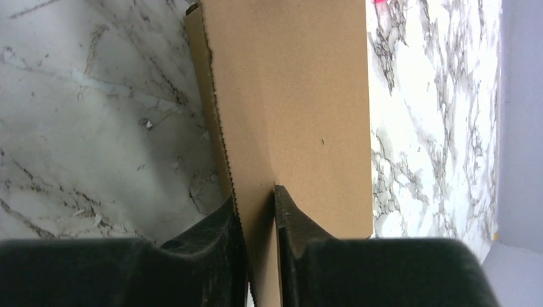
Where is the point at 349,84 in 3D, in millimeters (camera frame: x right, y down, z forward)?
(47, -44, 173)

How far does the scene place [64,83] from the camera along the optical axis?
12.9 cm

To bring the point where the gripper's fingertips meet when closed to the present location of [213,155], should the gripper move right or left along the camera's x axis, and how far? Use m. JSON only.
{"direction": "left", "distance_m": 0.034}

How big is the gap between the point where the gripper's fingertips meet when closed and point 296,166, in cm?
2.2

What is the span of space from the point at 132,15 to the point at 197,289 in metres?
0.143

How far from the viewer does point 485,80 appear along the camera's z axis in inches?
18.01

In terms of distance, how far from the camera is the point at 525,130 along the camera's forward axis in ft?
1.771

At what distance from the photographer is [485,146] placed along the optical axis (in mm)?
516

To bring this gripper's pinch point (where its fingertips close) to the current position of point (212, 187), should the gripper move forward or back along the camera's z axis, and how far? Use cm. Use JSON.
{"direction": "forward", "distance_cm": 3.6}

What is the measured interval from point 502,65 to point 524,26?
2.53 inches

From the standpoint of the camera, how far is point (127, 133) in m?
0.149

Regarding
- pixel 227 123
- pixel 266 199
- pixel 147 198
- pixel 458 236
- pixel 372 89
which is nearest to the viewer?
pixel 227 123

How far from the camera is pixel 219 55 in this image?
0.319 feet

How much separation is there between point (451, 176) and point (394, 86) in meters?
0.235

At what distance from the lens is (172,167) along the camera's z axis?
0.547 feet

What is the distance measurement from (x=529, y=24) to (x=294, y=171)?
0.559 m

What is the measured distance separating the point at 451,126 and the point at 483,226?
340 millimetres

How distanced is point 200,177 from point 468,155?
1.562 feet

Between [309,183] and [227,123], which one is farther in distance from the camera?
[309,183]

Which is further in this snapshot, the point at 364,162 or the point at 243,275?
the point at 364,162

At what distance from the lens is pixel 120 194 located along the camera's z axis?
152 mm

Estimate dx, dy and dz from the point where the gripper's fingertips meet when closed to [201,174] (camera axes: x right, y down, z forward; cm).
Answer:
(-4.1, -0.7, 3.0)

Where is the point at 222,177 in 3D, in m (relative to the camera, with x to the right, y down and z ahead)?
(-0.034, 0.015, 0.187)

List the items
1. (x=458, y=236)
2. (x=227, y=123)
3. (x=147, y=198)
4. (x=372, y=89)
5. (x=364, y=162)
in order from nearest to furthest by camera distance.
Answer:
(x=227, y=123) → (x=147, y=198) → (x=364, y=162) → (x=372, y=89) → (x=458, y=236)

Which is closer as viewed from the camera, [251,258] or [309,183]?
[251,258]

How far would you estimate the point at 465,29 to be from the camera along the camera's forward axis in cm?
37.9

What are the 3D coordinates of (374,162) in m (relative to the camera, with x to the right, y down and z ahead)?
(0.108, 0.007, 0.297)
